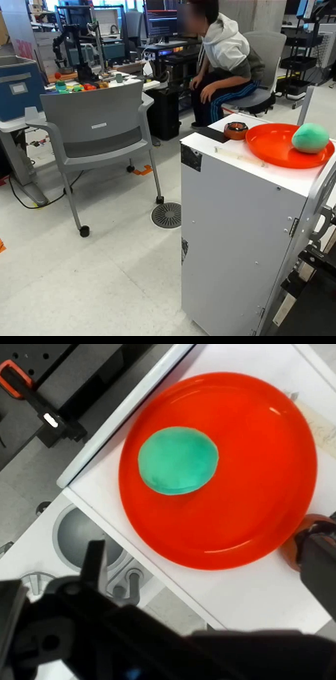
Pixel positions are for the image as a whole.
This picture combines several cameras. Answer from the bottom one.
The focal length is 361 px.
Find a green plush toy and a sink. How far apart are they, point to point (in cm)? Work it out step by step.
Green plush toy: at (178, 460), depth ≈ 29.2 cm
Sink: at (75, 531), depth ≈ 77.7 cm
Gap in the image plane ≈ 18.9 cm
Depth gap = 77.7 − 29.2 = 48.5 cm
Straight-line distance = √(gap in the image plane² + depth gap²) = √(18.9² + 48.5²) = 52.1 cm
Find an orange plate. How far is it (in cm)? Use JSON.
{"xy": [249, 489], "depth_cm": 35.2}
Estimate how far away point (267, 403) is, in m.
0.328
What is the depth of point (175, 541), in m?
0.363
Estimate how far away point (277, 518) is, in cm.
35.2
